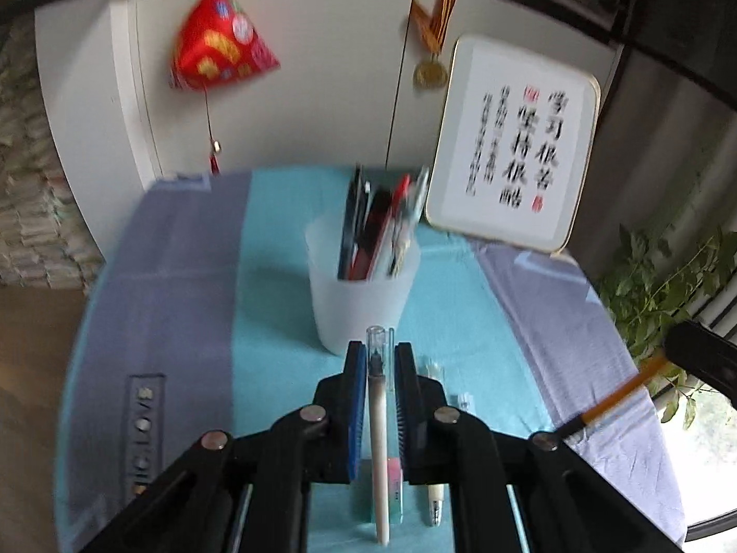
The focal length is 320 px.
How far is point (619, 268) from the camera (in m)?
0.476
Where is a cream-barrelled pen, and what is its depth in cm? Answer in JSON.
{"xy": [377, 336], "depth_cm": 12.3}
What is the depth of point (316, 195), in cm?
38.5
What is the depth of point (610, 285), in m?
0.473
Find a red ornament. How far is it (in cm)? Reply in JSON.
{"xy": [218, 47], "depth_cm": 32.5}
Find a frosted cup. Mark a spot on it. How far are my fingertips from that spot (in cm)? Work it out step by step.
Where the fingertips would meet: at (383, 355), depth ≈ 13.1 cm
Frosted cup: at (345, 308), depth ≈ 19.9 cm
Ahead = object depth - fingertip depth = 19.9 - 13.1 = 6.8 cm
Right of the fingertips ≈ -2.4 cm
Down from the fingertips ≈ -1.1 cm
Distance = √(ahead² + right² + down²) = √(6.8² + (-2.4)² + (-1.1)²) = 7.3 cm
